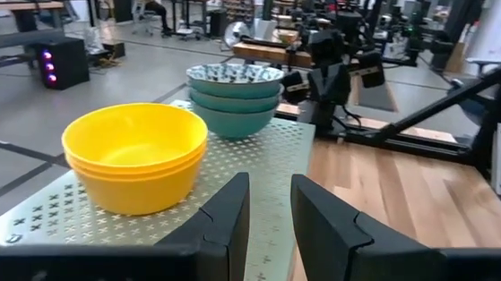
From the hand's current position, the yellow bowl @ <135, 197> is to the left.
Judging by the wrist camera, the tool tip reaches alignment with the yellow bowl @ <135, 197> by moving down.
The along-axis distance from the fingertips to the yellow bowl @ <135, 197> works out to 105 millimetres.
